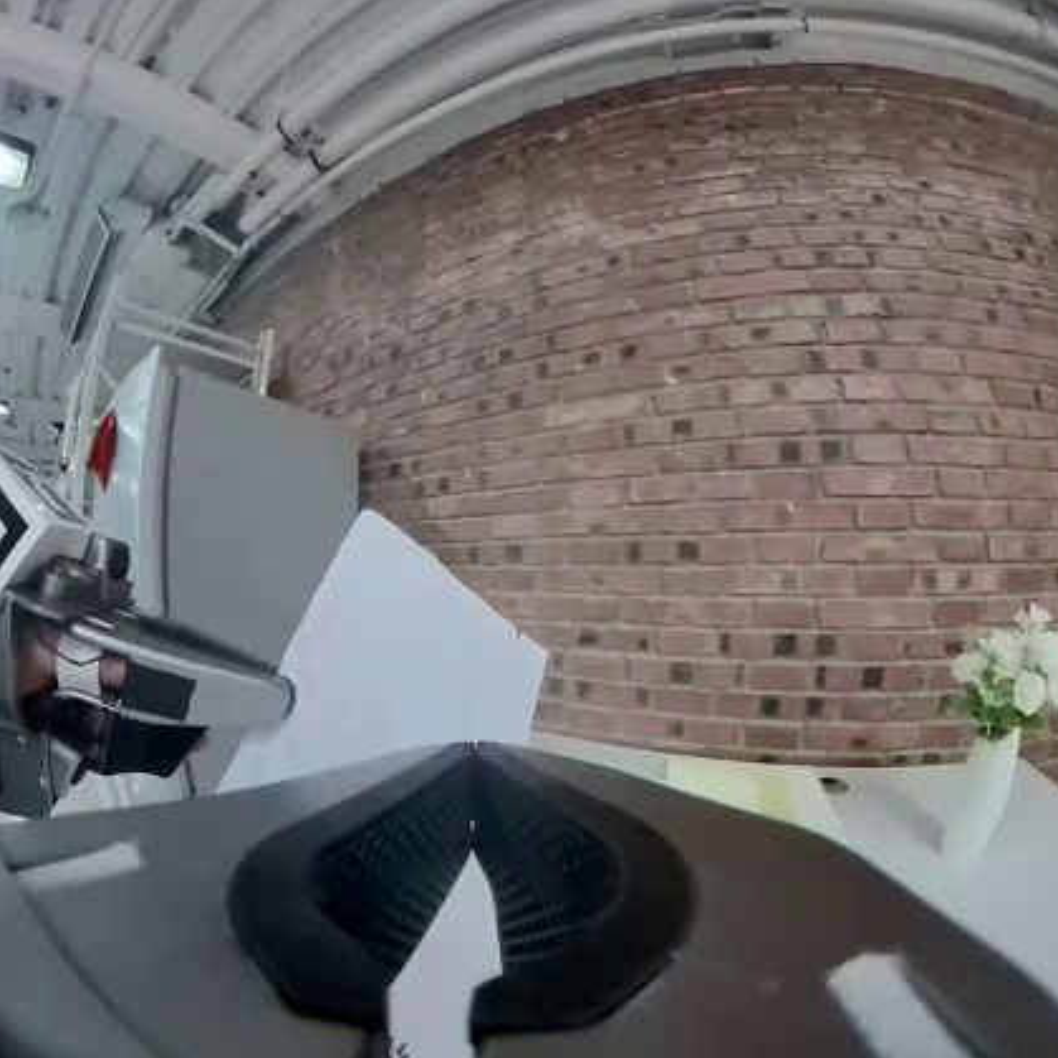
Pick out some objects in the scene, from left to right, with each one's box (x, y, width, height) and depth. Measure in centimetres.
1. white cabinet: [58, 348, 301, 465], 66.6 cm
2. yellow paper: [664, 755, 179, 86], 39.0 cm

